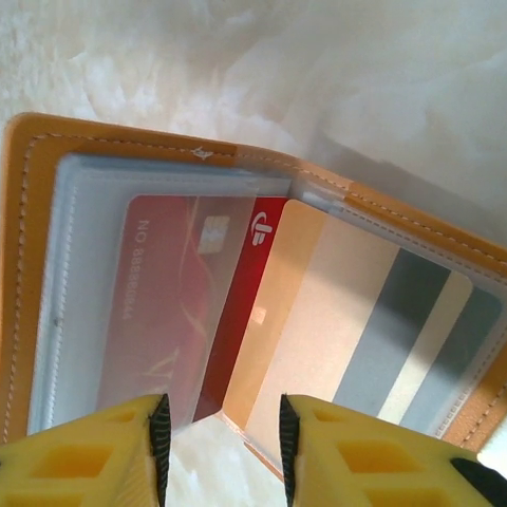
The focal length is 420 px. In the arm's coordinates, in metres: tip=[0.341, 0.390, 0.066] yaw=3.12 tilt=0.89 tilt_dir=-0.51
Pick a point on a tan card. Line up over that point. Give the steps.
Tan card: pixel (307, 337)
Going straight down, the gripper lands at: (337, 367)
Error right in the image ≈ -0.010 m
Error up in the image ≈ 0.008 m
Image right, in the arm's axes = (cos(yaw), sin(yaw)) = (cos(3.12), sin(3.12)) = (-1.000, 0.022)
Image up, in the arm's axes = (-sin(yaw), cos(yaw)) = (-0.022, -1.000)
Move = error right × image right + error up × image up = -0.010 × (-1.000, 0.022) + 0.008 × (-0.022, -1.000) = (0.010, -0.008) m
New position = tip + move = (0.341, 0.390) + (0.010, -0.008) = (0.351, 0.382) m
Distance to move = √(0.010² + (-0.008)²) = 0.013 m
Lined up to begin with (within 0.02 m)? 0.013 < 0.02, so yes
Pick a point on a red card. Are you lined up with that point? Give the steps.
Red card: pixel (238, 306)
Going straight down, the gripper lands at: (337, 367)
Error right in the image ≈ -0.029 m
Error up in the image ≈ 0.015 m
Image right, in the arm's axes = (cos(yaw), sin(yaw)) = (cos(3.12), sin(3.12)) = (-1.000, 0.022)
Image up, in the arm's axes = (-sin(yaw), cos(yaw)) = (-0.022, -1.000)
Move = error right × image right + error up × image up = -0.029 × (-1.000, 0.022) + 0.015 × (-0.022, -1.000) = (0.029, -0.016) m
New position = tip + move = (0.341, 0.390) + (0.029, -0.016) = (0.370, 0.374) m
Distance to move = √(0.029² + (-0.016)²) = 0.033 m
Lined up (within 0.02 m)? 0.033 ≥ 0.02, so no
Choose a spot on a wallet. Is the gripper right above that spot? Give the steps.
Wallet: pixel (17, 264)
Going straight down, the gripper lands at: (337, 367)
Error right in the image ≈ -0.023 m
Error up in the image ≈ 0.036 m
Image right, in the arm's axes = (cos(yaw), sin(yaw)) = (cos(3.12), sin(3.12)) = (-1.000, 0.022)
Image up, in the arm's axes = (-sin(yaw), cos(yaw)) = (-0.022, -1.000)
Move = error right × image right + error up × image up = -0.023 × (-1.000, 0.022) + 0.036 × (-0.022, -1.000) = (0.022, -0.037) m
New position = tip + move = (0.341, 0.390) + (0.022, -0.037) = (0.363, 0.353) m
Distance to move = √(0.022² + (-0.037)²) = 0.043 m
Lined up (within 0.02 m)? 0.043 ≥ 0.02, so no
